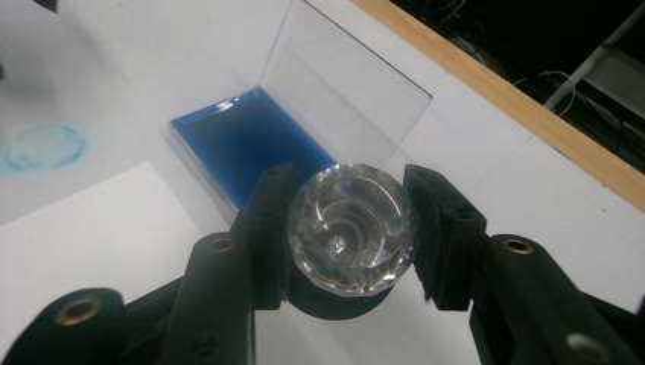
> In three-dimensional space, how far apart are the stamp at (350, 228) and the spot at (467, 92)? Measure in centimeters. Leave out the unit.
35.2
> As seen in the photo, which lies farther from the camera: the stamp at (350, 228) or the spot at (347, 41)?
spot at (347, 41)
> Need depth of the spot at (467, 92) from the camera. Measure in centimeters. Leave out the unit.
38.0
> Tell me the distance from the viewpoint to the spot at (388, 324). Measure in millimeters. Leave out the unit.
210
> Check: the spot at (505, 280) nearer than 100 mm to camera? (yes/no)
yes
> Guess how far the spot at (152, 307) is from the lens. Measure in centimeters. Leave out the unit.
6.5
